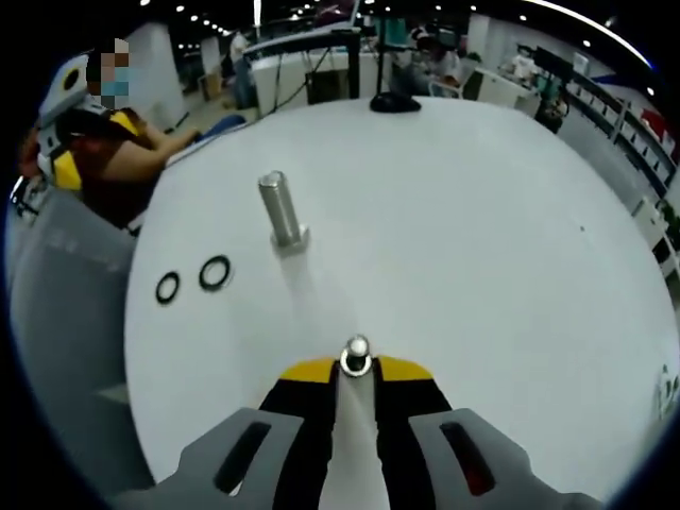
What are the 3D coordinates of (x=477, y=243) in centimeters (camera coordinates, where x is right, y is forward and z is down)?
(11.9, 18.3, -1.5)

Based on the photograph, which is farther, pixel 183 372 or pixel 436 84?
pixel 436 84

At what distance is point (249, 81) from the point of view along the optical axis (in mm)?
2188

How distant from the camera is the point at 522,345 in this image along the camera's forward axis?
127 millimetres

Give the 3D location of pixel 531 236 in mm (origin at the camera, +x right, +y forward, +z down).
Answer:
(204, 188, -26)

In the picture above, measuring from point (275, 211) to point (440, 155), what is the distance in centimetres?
24.1

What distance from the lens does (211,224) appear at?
205mm

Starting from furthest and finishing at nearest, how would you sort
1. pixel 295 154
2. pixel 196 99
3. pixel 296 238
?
pixel 196 99, pixel 295 154, pixel 296 238

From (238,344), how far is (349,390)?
0.270 feet

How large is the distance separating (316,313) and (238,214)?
0.138 metres

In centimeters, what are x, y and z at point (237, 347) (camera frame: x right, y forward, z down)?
(-7.8, 13.7, 6.2)

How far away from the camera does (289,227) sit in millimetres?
163

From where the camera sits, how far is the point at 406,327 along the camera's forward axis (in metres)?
0.144

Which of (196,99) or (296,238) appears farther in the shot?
(196,99)

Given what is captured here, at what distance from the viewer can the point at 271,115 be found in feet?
1.240

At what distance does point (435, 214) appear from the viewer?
203mm

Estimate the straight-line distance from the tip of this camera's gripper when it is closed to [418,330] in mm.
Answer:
49

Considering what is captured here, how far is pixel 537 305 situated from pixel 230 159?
416mm

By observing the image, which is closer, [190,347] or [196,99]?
[190,347]

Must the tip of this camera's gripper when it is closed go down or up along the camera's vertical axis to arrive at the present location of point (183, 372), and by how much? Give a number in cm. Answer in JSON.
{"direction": "down", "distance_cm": 2.5}

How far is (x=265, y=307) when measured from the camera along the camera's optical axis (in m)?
0.155

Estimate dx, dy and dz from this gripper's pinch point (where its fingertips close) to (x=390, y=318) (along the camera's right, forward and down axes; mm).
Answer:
(25, 23, -22)

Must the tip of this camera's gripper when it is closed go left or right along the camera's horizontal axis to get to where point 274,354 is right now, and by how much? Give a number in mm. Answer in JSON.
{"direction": "left", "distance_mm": 53}

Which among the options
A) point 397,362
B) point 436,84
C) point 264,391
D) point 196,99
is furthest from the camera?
point 196,99

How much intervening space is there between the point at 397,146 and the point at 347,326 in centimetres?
25.2

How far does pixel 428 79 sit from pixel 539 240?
6.216ft

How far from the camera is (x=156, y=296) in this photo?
0.515ft
